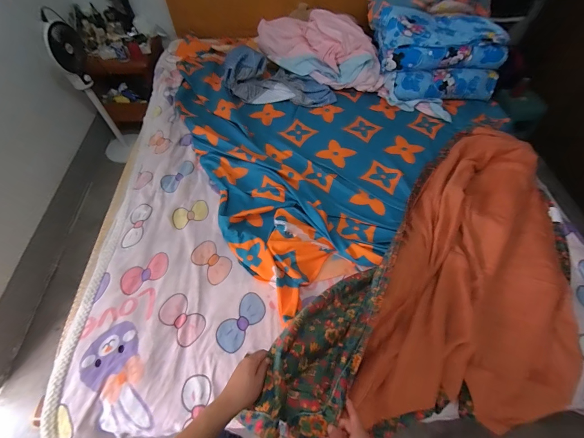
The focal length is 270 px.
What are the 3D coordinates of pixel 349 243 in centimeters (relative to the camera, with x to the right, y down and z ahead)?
(20.2, 8.7, 94.2)

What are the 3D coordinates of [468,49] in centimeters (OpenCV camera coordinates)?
(84.3, -81.2, 129.1)

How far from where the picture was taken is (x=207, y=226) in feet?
3.403

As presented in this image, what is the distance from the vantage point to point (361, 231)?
1009 millimetres

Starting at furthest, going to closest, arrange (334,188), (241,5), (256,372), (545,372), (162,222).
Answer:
(241,5) > (334,188) > (162,222) > (545,372) > (256,372)

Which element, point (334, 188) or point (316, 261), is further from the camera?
point (334, 188)

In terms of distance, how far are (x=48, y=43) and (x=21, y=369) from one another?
5.410ft

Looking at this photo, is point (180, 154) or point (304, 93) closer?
point (180, 154)

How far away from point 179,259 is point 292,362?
590 millimetres

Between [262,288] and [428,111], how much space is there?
3.975ft

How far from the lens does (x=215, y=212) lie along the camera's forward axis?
1.066m

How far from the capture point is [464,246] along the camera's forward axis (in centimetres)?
89.8

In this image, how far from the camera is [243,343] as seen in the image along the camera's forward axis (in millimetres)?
797

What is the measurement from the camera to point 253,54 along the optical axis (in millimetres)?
1433

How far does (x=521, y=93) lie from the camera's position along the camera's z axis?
6.672ft

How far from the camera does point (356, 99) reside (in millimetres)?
1476

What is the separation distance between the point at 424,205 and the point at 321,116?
726 millimetres

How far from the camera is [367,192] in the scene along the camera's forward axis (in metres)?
1.125

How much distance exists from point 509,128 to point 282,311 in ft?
7.984

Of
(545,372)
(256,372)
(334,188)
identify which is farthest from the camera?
(334,188)

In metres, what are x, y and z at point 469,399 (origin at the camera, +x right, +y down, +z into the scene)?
(0.446, 0.453, 0.677)

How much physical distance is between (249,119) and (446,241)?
1.032 metres

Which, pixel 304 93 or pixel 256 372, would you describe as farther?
pixel 304 93
